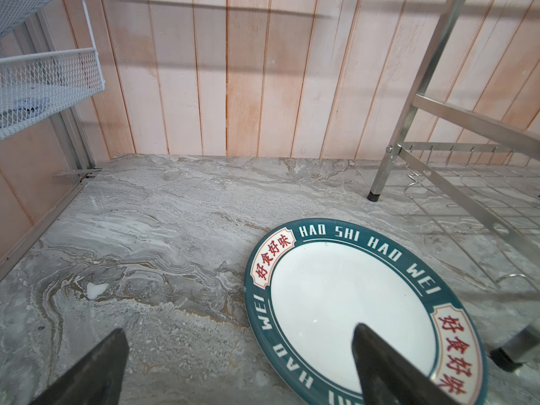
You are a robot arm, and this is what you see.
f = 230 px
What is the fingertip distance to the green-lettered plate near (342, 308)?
163 mm
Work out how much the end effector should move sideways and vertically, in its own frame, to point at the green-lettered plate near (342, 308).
98 mm right, 92 mm down
